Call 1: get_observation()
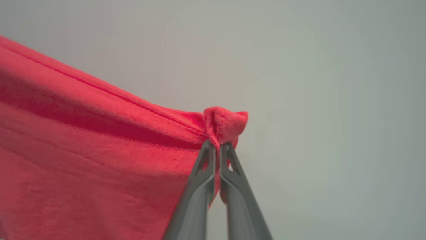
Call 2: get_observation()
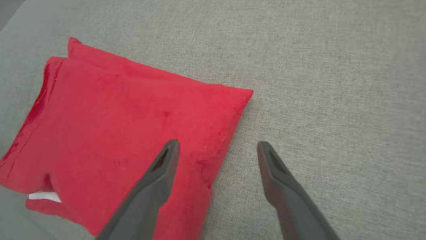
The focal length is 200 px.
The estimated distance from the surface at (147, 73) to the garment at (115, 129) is 6.8 centimeters.
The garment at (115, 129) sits 16.8 centimeters from the camera.
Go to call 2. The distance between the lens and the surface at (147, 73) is 20.3 centimeters.
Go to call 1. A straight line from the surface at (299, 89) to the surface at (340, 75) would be 3.4 centimeters long.
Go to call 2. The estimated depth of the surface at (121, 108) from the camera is 17.5 centimeters.
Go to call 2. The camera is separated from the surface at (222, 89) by 15.8 centimeters.
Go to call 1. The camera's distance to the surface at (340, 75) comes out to 17.2 centimeters.
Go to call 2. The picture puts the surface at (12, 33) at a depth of 38.1 centimeters.
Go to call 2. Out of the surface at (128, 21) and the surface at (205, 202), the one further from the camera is the surface at (128, 21).
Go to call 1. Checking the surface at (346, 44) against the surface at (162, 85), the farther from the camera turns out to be the surface at (162, 85).
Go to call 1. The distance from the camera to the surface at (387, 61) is 16.0 centimeters.
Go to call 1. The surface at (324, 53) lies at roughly 16.6 centimeters from the camera.
